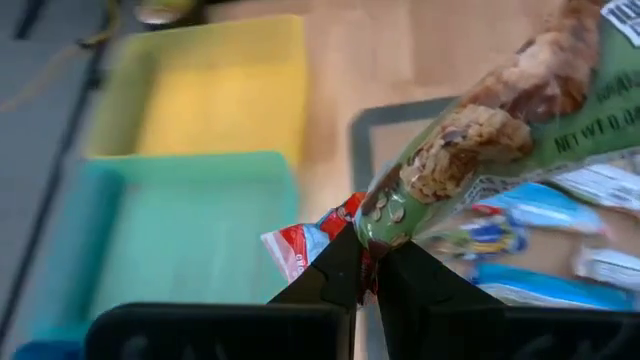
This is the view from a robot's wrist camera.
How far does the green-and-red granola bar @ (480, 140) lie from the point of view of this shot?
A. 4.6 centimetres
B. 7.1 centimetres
B.
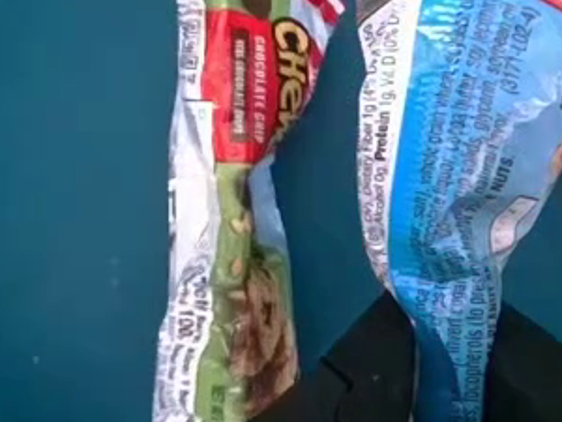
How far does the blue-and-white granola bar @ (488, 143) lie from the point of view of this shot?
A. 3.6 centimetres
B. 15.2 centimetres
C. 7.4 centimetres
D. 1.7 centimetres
C.
